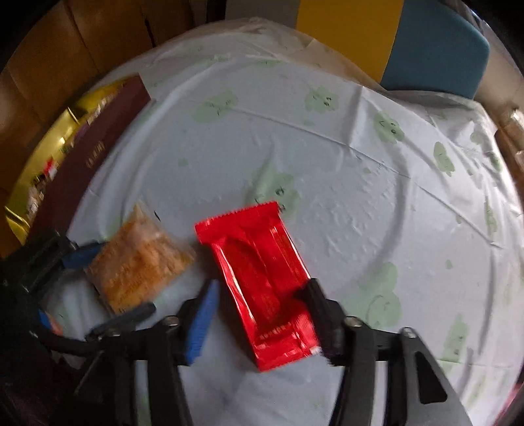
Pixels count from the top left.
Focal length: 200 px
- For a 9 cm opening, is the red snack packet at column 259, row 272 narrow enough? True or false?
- True
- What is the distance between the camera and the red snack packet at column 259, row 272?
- About 12.4 cm
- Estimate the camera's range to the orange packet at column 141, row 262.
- About 12.4 cm
